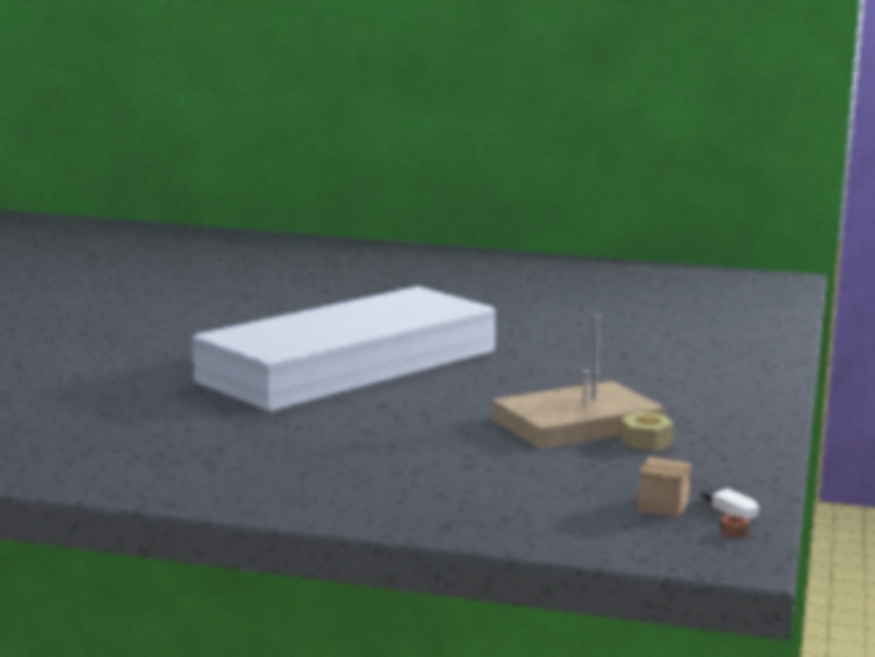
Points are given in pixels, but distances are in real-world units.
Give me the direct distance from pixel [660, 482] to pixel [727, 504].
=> 0.05m
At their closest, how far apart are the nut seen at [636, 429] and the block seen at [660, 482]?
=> 0.08m
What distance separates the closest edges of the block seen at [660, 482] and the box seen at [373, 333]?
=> 0.30m
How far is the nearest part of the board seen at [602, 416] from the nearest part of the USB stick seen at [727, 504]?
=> 0.13m
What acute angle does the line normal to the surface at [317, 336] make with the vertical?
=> 1°
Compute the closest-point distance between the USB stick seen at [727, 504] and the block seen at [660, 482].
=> 0.01m
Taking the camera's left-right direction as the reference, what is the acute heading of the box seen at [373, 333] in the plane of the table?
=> 44°
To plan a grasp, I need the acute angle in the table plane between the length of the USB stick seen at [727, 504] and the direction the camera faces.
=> 34°
